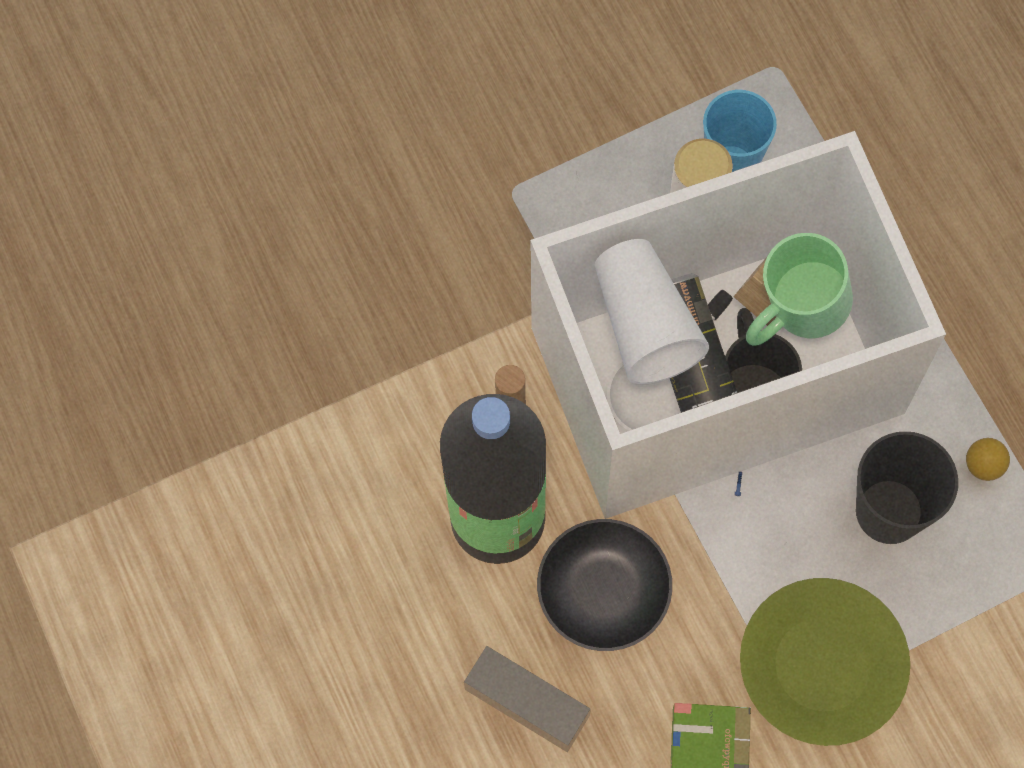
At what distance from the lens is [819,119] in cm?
309.1

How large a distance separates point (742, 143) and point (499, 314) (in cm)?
91.8

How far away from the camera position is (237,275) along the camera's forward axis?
3.03m

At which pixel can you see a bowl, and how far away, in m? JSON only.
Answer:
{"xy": [604, 585], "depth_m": 2.002}

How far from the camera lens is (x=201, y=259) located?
3034mm

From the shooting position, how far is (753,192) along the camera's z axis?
1.93m

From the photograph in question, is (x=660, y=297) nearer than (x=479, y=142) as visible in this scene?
Yes

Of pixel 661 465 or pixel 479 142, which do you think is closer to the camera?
pixel 661 465

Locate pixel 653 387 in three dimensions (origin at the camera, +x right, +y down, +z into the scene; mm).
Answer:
(133, 3, 2057)

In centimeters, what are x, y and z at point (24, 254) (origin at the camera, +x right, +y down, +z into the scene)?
(-67.7, -18.0, 304.0)

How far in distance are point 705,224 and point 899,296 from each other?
0.608ft

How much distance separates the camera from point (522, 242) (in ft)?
9.96

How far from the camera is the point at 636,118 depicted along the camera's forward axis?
309.5 cm

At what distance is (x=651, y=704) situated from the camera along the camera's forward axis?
6.465ft

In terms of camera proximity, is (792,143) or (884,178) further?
(884,178)

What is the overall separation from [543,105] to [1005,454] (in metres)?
1.26

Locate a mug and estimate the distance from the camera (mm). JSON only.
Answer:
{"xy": [804, 287], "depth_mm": 1964}

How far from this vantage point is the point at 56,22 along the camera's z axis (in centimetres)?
315.4

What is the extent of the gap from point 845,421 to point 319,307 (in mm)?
1167
